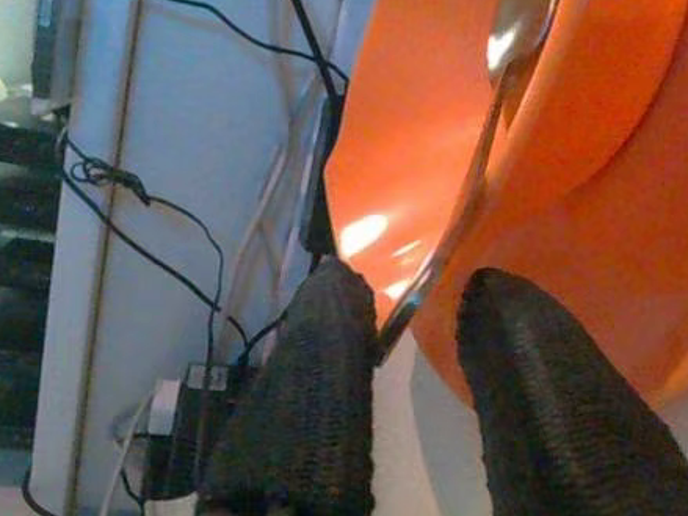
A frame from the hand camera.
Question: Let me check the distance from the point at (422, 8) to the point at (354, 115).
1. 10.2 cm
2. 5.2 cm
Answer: 2

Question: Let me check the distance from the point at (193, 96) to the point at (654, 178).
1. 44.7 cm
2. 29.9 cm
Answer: 1

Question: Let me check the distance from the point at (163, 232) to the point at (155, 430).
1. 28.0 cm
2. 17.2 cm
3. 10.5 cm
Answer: 2

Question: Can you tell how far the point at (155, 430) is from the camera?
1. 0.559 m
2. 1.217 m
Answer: 1

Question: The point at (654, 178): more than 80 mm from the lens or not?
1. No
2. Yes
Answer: 2

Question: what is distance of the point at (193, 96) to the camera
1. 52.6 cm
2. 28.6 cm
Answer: 1

